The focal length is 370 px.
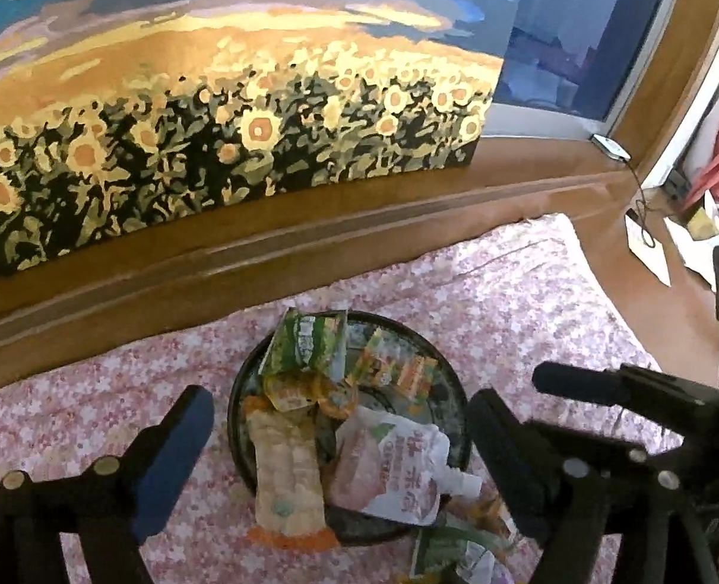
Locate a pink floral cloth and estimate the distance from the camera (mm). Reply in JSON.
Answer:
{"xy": [56, 396], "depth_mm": 181}

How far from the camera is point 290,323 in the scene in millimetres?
243

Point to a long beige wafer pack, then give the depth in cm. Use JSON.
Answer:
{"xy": [286, 470], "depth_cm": 19.1}

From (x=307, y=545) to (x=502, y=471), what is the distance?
14.2 centimetres

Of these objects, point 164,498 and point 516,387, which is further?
point 516,387

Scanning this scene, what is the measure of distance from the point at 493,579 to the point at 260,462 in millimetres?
184

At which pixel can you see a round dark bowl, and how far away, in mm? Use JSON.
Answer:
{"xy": [244, 392], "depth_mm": 232}

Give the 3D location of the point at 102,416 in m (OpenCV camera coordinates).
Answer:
(-0.176, 0.087, 0.193)

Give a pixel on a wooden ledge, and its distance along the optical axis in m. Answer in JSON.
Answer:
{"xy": [234, 248], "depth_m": 0.225}

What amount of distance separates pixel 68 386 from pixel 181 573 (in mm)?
148

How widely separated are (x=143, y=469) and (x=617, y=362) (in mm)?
439

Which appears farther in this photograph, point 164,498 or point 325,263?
point 325,263

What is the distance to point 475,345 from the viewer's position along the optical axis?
0.312m

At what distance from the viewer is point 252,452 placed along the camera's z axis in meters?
0.211

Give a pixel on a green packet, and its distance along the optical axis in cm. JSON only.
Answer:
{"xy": [307, 343], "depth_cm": 22.9}

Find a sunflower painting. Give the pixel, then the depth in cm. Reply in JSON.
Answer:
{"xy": [175, 123], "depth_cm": 17.3}

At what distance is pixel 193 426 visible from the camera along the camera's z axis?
0.093m

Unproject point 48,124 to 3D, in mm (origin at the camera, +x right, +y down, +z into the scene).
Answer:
(-165, -91, 125)

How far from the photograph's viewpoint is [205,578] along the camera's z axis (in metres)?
0.158

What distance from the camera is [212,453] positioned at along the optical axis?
0.694ft

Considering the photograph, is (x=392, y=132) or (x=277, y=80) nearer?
(x=277, y=80)

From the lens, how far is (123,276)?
191 mm

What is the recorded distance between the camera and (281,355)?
0.786ft
